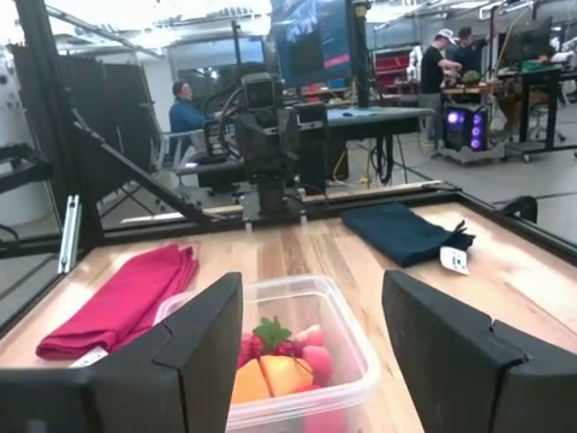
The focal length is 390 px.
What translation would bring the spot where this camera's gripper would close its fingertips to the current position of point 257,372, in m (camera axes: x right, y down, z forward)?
(-0.032, 0.106, 0.203)

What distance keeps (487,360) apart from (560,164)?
4.61 meters

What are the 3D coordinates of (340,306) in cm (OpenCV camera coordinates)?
(4.5, 7.7, 33.8)

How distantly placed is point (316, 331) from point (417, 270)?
0.725ft

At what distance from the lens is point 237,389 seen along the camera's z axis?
0.30 meters

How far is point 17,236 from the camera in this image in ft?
2.57

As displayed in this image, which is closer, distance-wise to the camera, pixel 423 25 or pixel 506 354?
pixel 506 354

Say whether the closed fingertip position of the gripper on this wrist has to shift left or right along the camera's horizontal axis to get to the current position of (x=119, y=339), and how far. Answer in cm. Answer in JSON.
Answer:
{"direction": "left", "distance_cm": 19.5}

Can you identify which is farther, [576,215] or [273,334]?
[576,215]

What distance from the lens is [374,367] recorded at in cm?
26.0

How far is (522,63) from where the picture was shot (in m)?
3.96

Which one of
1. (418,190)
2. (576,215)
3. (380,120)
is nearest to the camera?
(418,190)

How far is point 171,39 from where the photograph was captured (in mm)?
3474

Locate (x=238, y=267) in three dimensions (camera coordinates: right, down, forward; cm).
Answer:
(-7.7, 7.9, 59.9)

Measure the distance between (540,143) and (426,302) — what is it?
4.95 meters

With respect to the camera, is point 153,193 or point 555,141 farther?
point 555,141

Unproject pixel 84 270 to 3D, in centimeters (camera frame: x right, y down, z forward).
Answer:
(-34.6, 9.1, 64.8)

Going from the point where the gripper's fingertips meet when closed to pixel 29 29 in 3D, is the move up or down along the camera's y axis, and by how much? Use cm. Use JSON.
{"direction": "up", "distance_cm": 32.5}

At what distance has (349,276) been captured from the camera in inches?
21.11

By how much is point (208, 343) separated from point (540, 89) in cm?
501.5

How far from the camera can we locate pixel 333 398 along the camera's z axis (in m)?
0.24

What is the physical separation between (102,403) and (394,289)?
75mm

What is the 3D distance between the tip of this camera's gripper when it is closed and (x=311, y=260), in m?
0.49

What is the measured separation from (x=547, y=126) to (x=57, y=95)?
15.423ft

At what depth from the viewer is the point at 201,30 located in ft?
11.23

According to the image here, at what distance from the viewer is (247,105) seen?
24.08 inches

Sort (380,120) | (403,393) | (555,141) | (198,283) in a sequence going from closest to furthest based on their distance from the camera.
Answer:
(403,393), (198,283), (380,120), (555,141)
